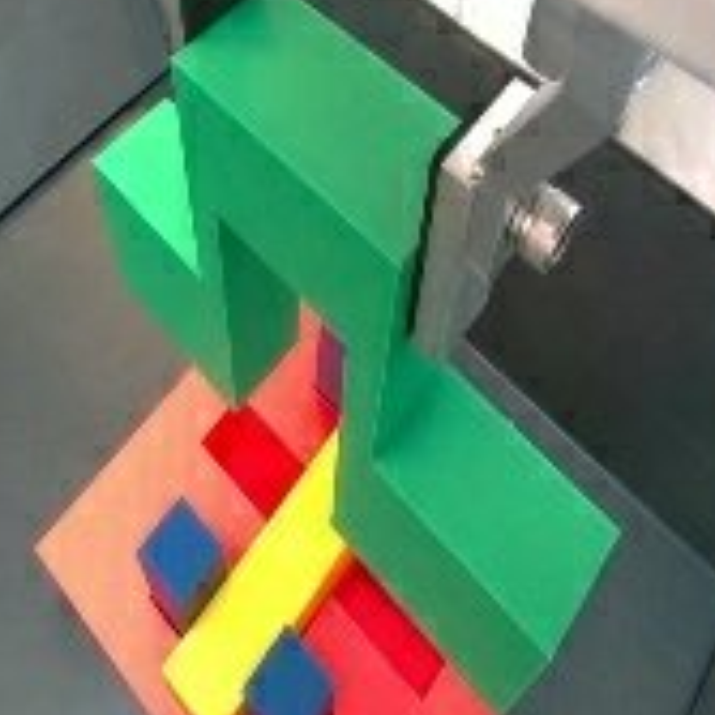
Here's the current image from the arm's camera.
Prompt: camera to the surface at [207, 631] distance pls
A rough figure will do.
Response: 32 centimetres

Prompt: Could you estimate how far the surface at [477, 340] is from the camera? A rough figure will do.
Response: 50 centimetres

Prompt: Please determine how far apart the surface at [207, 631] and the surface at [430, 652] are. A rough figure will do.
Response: 12 centimetres

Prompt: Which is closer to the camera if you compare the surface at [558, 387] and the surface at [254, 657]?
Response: The surface at [254, 657]

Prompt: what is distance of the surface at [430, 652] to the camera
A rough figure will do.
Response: 36 centimetres

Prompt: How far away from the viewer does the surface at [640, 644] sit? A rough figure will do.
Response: 43 centimetres

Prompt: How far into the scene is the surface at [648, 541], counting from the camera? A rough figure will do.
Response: 46 centimetres

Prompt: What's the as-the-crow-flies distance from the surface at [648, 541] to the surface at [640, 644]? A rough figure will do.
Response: 5 centimetres

